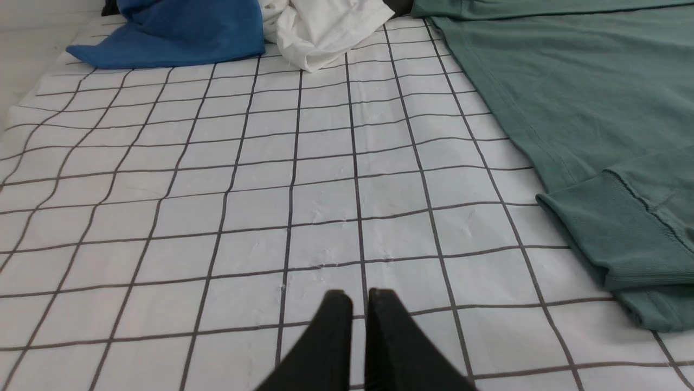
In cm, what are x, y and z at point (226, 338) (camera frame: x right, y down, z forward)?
(-6.7, 7.4, 26.6)

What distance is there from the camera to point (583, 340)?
0.244 meters

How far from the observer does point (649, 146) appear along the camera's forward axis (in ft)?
1.162

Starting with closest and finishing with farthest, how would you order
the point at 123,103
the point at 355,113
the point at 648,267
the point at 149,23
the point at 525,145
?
the point at 648,267 < the point at 525,145 < the point at 355,113 < the point at 123,103 < the point at 149,23

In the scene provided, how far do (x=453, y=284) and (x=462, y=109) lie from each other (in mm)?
191

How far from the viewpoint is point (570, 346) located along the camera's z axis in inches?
9.52

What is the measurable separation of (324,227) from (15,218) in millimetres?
232

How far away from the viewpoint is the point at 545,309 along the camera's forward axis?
25.9cm

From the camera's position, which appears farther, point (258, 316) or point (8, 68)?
point (8, 68)

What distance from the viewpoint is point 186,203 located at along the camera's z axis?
14.05 inches

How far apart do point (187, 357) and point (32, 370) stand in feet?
0.277

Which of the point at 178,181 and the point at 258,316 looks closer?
the point at 258,316

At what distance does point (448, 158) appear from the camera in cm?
36.3

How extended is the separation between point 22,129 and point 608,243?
49.0 centimetres

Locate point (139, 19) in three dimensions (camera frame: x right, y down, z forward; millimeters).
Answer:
(-262, -227, 614)

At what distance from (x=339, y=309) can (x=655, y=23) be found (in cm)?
55.4

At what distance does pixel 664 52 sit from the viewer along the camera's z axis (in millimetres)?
448

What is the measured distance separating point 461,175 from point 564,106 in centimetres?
12.8

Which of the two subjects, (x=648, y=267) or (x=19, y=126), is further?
(x=19, y=126)

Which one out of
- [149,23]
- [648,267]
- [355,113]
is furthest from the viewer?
[149,23]

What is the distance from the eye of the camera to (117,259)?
31.9 cm

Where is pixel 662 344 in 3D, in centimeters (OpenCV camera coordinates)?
(15.2, 6.9, 23.8)

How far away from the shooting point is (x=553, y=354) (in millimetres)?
240
